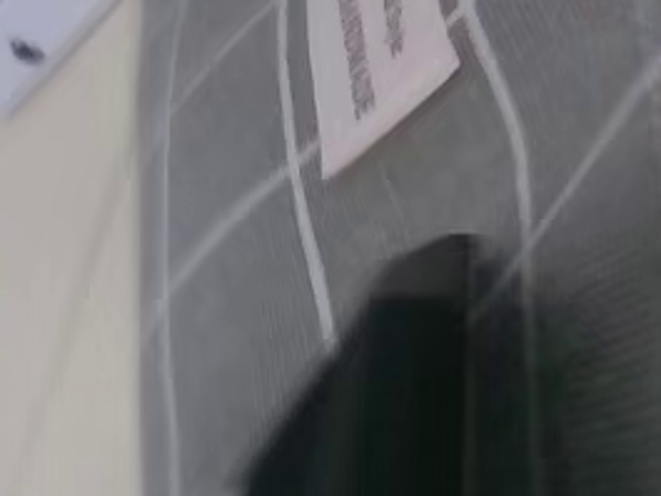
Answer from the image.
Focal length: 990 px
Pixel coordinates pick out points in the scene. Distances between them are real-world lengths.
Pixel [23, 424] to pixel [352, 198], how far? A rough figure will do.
14 cm.
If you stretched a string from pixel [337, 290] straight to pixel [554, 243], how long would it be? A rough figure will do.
4 cm.
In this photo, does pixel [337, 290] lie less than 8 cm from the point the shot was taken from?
Nope.
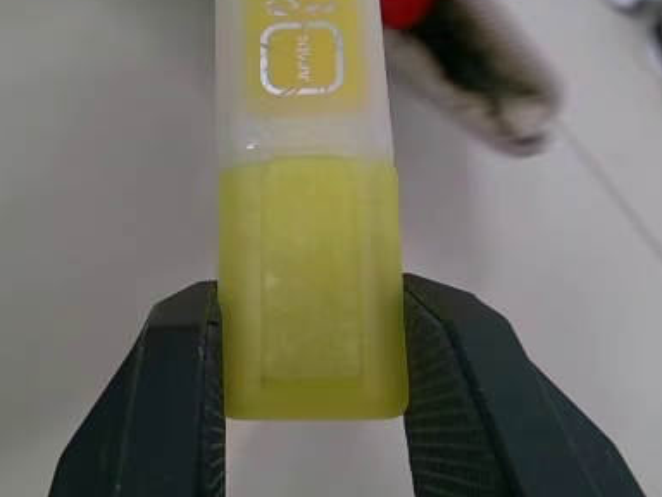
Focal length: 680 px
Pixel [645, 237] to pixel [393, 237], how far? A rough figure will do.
23 cm.
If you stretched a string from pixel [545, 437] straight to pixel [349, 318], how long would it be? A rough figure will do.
3 cm.
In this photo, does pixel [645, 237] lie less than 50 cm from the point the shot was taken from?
Yep.
